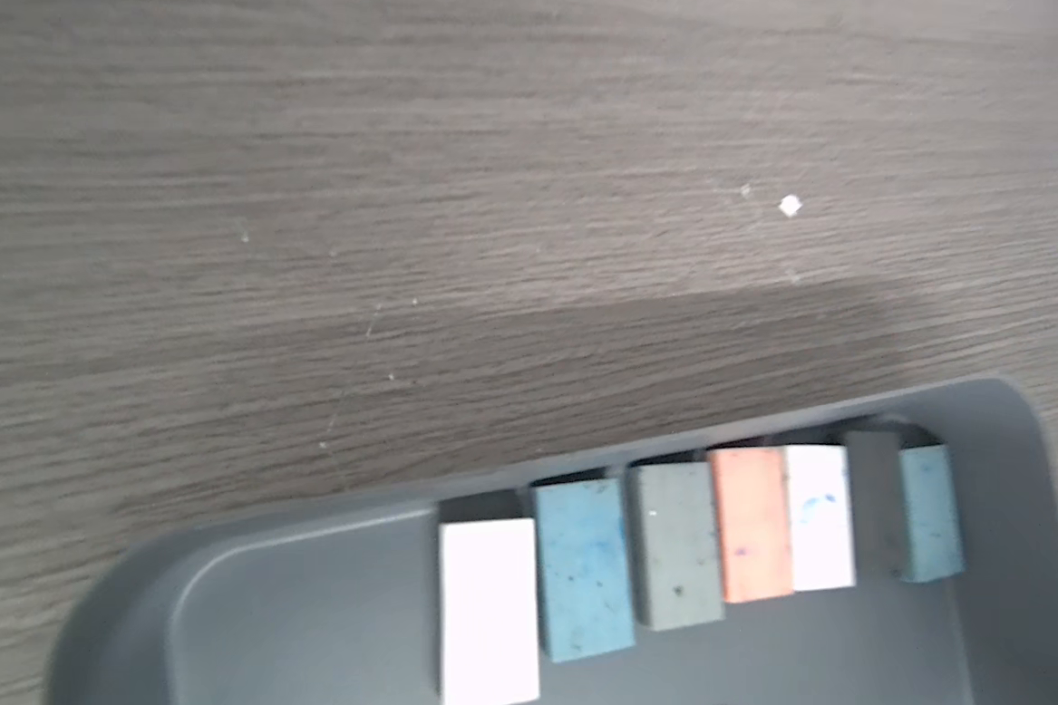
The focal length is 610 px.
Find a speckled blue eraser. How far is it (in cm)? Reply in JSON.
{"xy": [579, 511], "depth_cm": 16.7}
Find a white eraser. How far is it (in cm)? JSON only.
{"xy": [489, 628], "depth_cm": 15.5}
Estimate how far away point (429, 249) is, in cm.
17.0
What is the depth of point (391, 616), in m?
0.156
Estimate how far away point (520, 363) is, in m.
0.178
